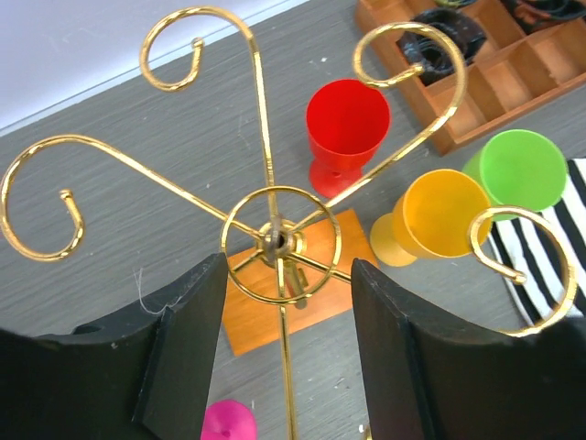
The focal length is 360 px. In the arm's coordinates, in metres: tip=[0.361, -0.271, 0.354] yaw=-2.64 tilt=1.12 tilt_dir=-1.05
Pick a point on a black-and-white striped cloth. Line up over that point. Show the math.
Black-and-white striped cloth: at (519, 243)
Where the gripper would land: (289, 268)
Error right in the picture: about 0.297 m
Error up in the picture: about 0.069 m
Picture right, in the arm's axes = (cos(yaw), sin(yaw)) = (cos(-2.64), sin(-2.64)) = (-0.877, -0.481)
Picture up, in the arm's axes = (-sin(yaw), cos(yaw)) = (0.481, -0.877)
Move = error right * picture right + error up * picture up = 0.297 * (-0.877, -0.481) + 0.069 * (0.481, -0.877) = (-0.227, -0.203) m
Goal = tip + move = (0.361, -0.271) + (-0.227, -0.203) = (0.134, -0.474) m
Distance to move = sqrt((-0.227)^2 + (-0.203)^2) = 0.305 m
Lined up before the move (within 0.02 m)? 0.305 >= 0.02, so no
